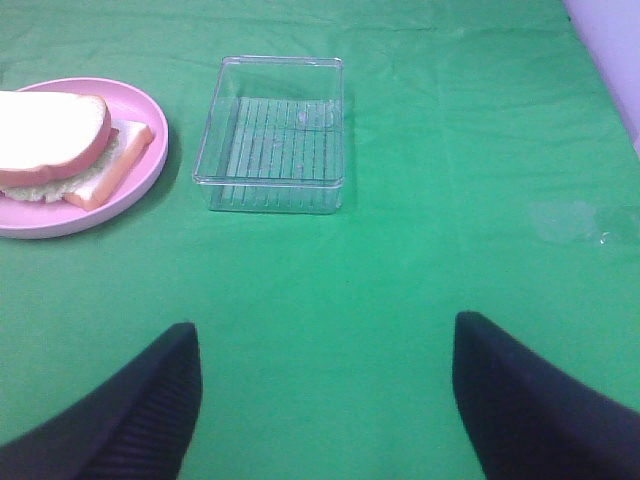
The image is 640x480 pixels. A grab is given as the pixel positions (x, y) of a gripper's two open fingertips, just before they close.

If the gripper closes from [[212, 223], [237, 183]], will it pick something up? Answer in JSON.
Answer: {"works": true}

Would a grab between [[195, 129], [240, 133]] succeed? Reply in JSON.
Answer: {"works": true}

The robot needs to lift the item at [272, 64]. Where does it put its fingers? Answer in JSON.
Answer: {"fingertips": [[189, 137], [242, 136]]}

